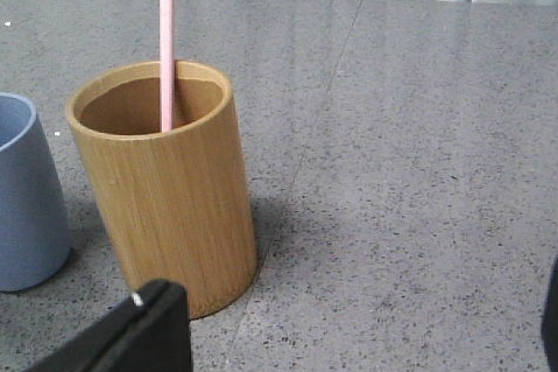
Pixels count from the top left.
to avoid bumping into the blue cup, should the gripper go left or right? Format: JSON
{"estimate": "right"}
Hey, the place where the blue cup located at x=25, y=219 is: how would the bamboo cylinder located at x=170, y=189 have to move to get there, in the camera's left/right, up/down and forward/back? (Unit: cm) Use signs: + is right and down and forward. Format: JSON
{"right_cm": -9.8, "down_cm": 2.0, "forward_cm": 4.8}
